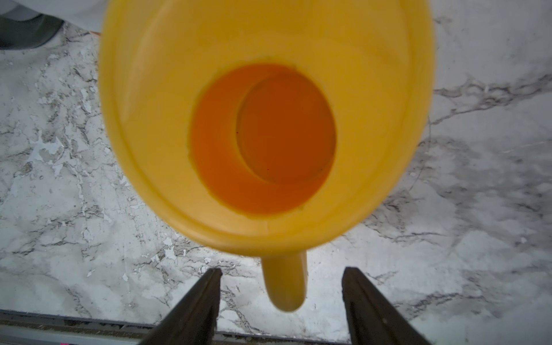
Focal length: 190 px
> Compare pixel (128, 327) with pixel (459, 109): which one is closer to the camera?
Pixel (459, 109).
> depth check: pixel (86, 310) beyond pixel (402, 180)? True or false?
True.
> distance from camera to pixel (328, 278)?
17.3cm.
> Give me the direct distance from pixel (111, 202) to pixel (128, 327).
12.2cm.
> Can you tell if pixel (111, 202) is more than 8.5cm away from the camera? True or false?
True.
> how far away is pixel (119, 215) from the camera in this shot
19.0cm.
